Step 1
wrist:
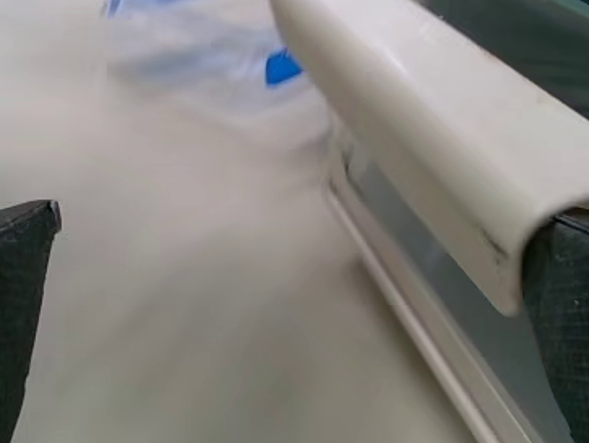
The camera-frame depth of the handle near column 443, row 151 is 10 centimetres.
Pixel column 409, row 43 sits 12 centimetres from the camera.
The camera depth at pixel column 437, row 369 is 24 centimetres.
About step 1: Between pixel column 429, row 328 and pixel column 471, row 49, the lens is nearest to pixel column 471, row 49.
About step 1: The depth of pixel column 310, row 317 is 29 centimetres.
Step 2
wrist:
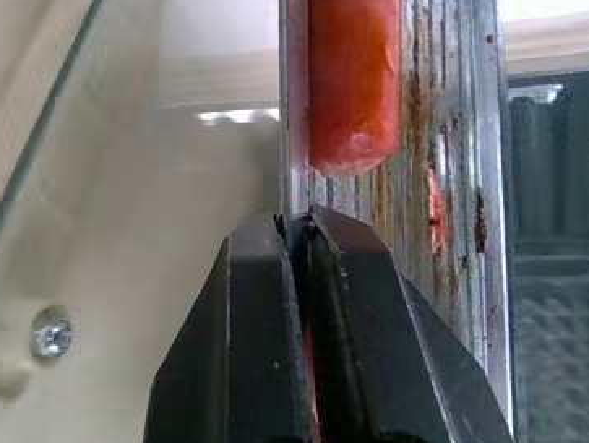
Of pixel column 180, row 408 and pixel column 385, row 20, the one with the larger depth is pixel column 385, row 20.
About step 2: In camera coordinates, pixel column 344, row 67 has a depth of 9 centimetres.
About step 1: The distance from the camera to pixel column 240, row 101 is 45 centimetres.
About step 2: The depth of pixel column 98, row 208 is 18 centimetres.
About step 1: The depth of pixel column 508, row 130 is 10 centimetres.
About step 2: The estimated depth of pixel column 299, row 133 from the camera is 9 centimetres.
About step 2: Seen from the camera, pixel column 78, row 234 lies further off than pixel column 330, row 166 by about 7 centimetres.
